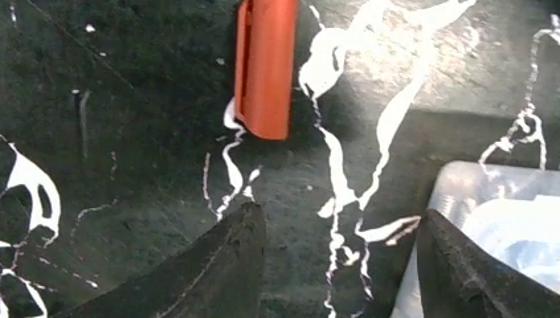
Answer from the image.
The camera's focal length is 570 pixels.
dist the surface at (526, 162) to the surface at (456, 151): 2.7 centimeters
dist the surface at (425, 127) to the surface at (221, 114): 6.2 centimeters
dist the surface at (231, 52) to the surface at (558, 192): 11.0 centimeters
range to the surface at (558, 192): 17.3 centimeters
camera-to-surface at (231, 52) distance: 15.5 centimeters
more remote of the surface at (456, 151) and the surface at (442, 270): the surface at (456, 151)
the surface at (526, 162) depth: 18.5 centimeters
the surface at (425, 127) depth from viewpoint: 17.4 centimeters
